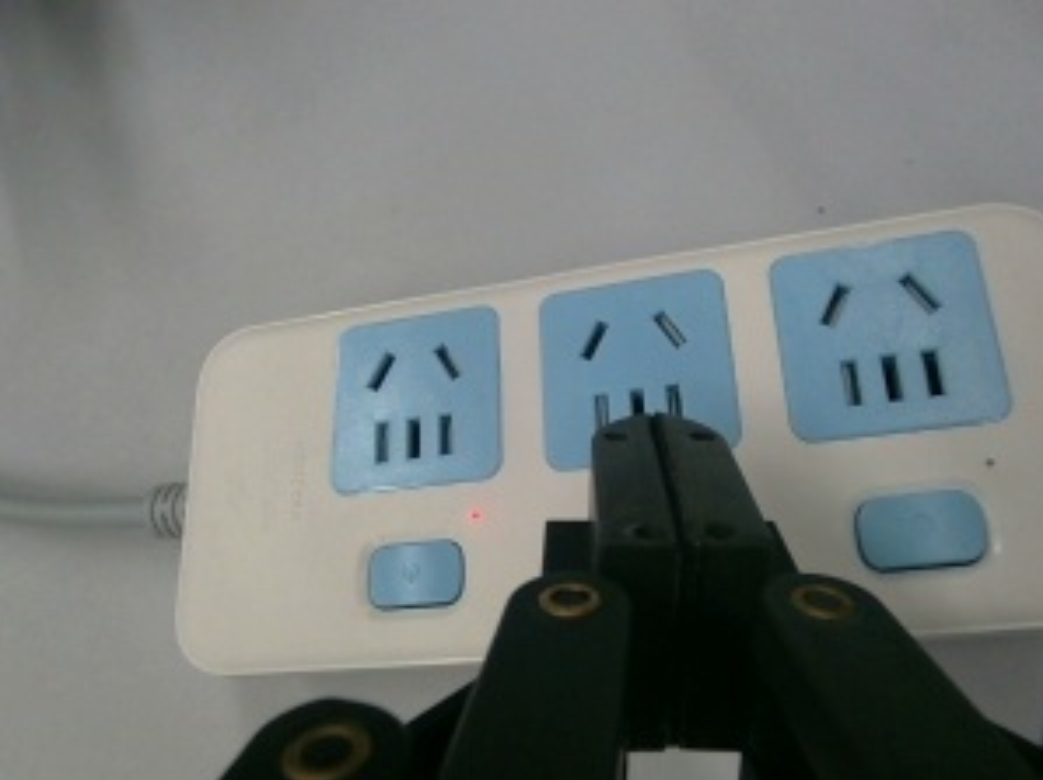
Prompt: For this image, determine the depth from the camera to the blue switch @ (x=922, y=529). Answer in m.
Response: 0.116 m

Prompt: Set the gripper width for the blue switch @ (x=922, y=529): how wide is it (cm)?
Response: 1.1 cm

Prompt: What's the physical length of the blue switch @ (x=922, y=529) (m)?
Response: 0.018 m

